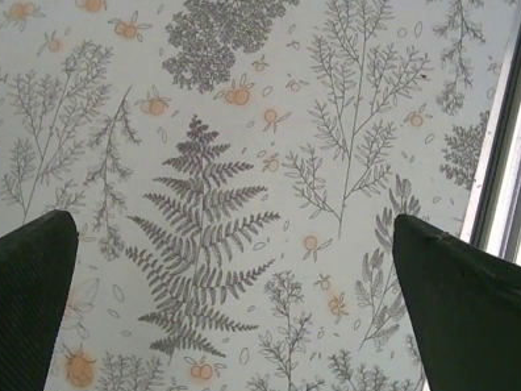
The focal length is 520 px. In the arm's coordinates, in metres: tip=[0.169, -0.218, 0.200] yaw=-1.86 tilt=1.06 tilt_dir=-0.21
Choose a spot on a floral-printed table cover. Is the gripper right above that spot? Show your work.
Floral-printed table cover: at (246, 79)
Spot straight below the gripper: (272, 241)
Error right in the image ≈ -0.016 m
Error up in the image ≈ 0.111 m
Image right, in the arm's axes = (cos(yaw), sin(yaw)) = (cos(-1.86), sin(-1.86)) = (-0.285, -0.958)
Image up, in the arm's axes = (-sin(yaw), cos(yaw)) = (0.958, -0.285)
Move = error right · image right + error up · image up = -0.016 · (-0.285, -0.958) + 0.111 · (0.958, -0.285) = (0.111, -0.016) m
Goal = tip + move = (0.169, -0.218) + (0.111, -0.016) = (0.280, -0.234) m
Distance to move = √(0.111² + (-0.016)²) = 0.112 m
Lined up (within 0.02 m)? 0.112 ≥ 0.02, so no
